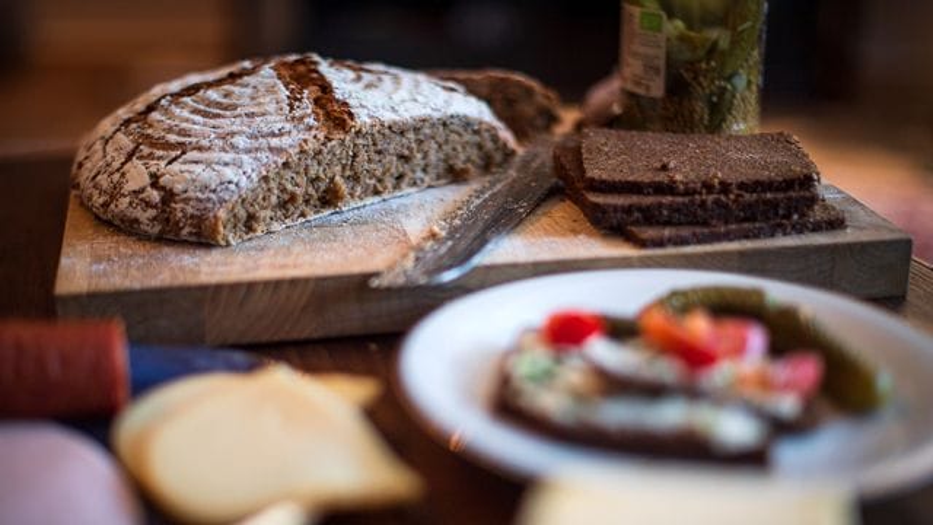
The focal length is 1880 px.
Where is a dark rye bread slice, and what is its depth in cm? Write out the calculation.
Position in the image: (633, 438)
Edges: (493, 409), (767, 461)
Span in pixels = sqrt((767 - 493)^2 + (461 - 409)^2) = 279 px
Physical span ≈ 9.2 cm
Depth = focal length * physical span / span in pixels = 1880 * 9.2 / 279 = 62.0 cm
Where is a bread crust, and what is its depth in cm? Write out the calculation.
Position in the image: (277, 146)
Edges: (72, 172), (496, 120)
Span in pixels = sqrt((496 - 72)^2 + (172 - 120)^2) = 427 px
Physical span ≈ 20.7 cm
Depth = focal length * physical span / span in pixels = 1880 * 20.7 / 427 = 91.1 cm
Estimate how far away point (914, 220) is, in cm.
106.4
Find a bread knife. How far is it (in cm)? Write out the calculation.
Position in the image: (475, 222)
Edges: (376, 288), (553, 145)
Span in pixels = sqrt((553 - 376)^2 + (288 - 145)^2) = 228 px
Physical span ≈ 10.4 cm
Depth = focal length * physical span / span in pixels = 1880 * 10.4 / 228 = 85.8 cm
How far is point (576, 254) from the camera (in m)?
0.830
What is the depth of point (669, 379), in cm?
62.4
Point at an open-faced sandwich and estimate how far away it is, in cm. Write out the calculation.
Position in the image: (685, 375)
Edges: (502, 381), (884, 375)
Span in pixels = sqrt((884 - 502)^2 + (381 - 375)^2) = 382 px
Physical span ≈ 12.9 cm
Depth = focal length * physical span / span in pixels = 1880 * 12.9 / 382 = 63.5 cm
